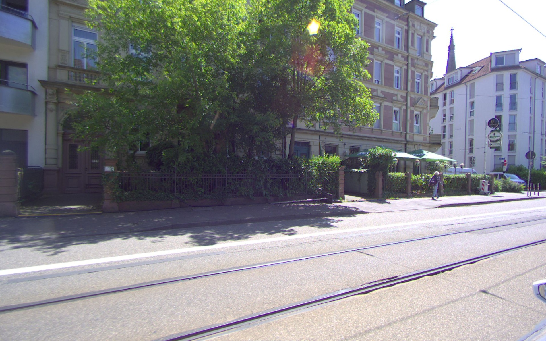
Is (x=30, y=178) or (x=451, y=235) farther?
(x=30, y=178)

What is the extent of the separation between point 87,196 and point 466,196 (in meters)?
21.3

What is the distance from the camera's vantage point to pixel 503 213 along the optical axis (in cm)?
1096

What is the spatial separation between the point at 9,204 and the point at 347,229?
30.9 ft

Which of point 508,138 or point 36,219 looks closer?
point 36,219

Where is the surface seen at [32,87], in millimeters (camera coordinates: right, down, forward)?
(-10881, -3644, 12552)

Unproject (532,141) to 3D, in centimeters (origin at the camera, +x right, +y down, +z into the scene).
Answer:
(3758, -436, 4084)

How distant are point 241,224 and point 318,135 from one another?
13988mm

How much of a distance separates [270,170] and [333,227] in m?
5.09

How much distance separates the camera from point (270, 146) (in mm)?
12378

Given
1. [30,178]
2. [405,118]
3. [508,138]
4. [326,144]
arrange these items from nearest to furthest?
1. [30,178]
2. [326,144]
3. [405,118]
4. [508,138]

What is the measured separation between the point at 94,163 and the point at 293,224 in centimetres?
1135

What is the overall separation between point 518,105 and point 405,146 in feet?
82.3

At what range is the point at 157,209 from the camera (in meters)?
9.72

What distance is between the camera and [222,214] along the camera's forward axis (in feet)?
30.2

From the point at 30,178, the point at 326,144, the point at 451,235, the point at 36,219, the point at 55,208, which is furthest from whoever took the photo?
the point at 326,144

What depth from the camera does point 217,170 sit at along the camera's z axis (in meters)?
11.2

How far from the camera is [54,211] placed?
9.11 metres

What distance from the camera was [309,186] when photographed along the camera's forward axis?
43.3ft

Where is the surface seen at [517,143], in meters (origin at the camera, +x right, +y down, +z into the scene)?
(33.20, -3.85, 38.29)

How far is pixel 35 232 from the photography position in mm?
6747

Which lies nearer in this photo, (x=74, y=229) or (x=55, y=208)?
(x=74, y=229)

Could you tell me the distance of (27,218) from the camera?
788cm
